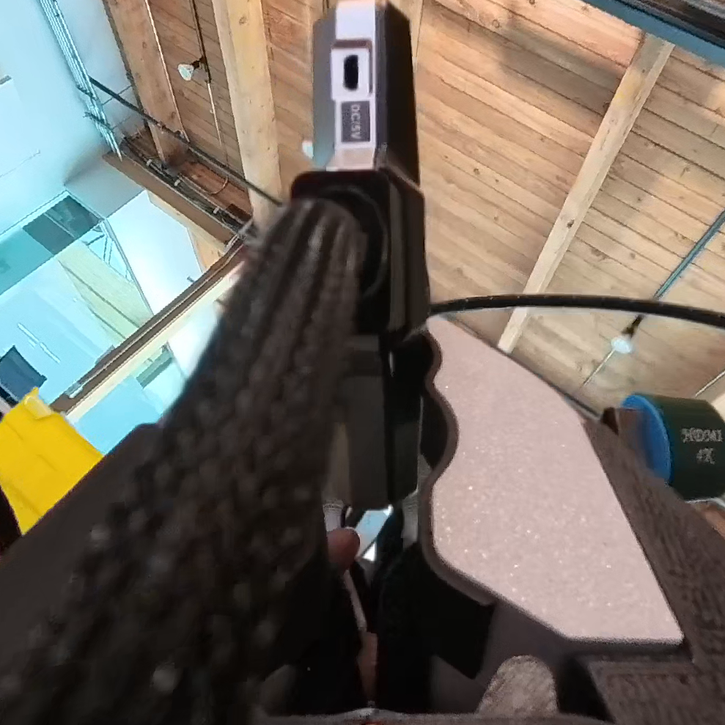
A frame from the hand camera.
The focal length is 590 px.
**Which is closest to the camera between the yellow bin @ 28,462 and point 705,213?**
yellow bin @ 28,462

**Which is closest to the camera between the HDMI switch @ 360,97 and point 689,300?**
HDMI switch @ 360,97

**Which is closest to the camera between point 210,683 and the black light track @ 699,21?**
point 210,683

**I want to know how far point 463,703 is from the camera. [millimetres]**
132

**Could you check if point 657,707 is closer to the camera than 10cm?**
yes

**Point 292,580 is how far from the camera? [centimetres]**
6.6

